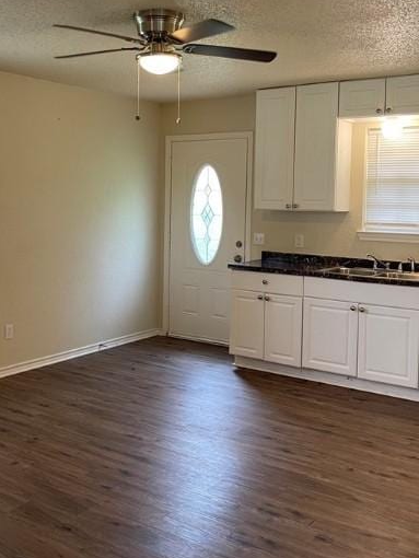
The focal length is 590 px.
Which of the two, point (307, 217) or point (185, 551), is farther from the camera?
point (307, 217)

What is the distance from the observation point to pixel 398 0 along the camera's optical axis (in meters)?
2.91

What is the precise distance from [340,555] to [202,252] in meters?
3.94

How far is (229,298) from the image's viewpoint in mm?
6077

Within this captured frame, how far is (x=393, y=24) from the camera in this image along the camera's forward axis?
3320mm

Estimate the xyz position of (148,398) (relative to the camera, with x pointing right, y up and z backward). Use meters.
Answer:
(-0.46, -0.89, -4.50)

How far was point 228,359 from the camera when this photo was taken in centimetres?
563

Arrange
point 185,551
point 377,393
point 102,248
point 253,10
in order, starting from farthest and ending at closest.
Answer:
point 102,248
point 377,393
point 253,10
point 185,551

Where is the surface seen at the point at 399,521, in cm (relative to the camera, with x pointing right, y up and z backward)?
(89, -113, -294)

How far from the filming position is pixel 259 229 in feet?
19.1

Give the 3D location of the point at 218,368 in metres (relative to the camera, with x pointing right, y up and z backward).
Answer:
(0.07, -0.78, -5.34)

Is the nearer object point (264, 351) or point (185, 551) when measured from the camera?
point (185, 551)

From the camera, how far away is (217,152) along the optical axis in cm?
603

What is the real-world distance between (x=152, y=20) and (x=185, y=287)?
143 inches

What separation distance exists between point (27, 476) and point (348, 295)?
2.71 meters

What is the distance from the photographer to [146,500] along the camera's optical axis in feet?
9.86

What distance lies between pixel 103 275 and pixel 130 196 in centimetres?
88

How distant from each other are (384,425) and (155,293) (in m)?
3.11

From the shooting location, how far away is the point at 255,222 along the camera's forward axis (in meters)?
5.86

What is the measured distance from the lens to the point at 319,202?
16.7 feet

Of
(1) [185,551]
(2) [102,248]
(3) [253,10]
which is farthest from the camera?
(2) [102,248]

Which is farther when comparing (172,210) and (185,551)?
(172,210)

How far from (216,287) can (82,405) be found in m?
2.28
